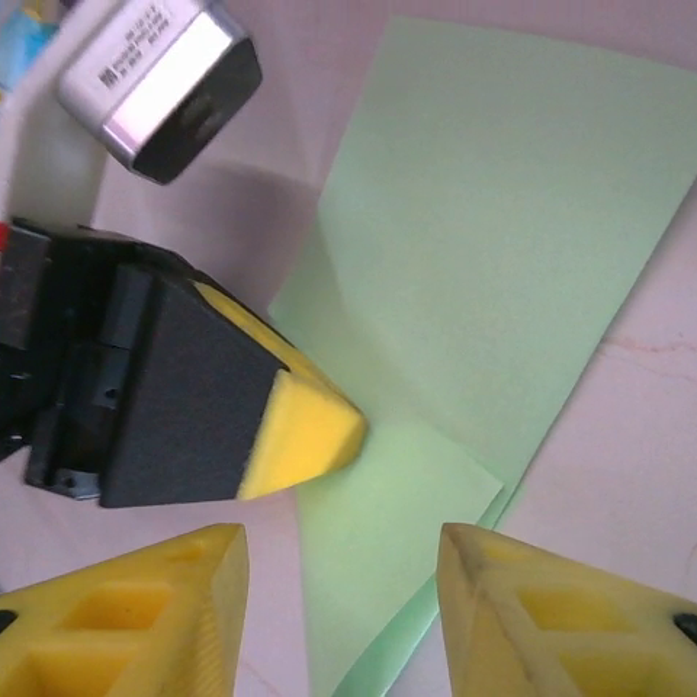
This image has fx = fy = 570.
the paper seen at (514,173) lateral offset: right by 1.8 inches
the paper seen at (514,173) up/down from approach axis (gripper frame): up by 1.8 inches
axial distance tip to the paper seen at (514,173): 3.5 inches
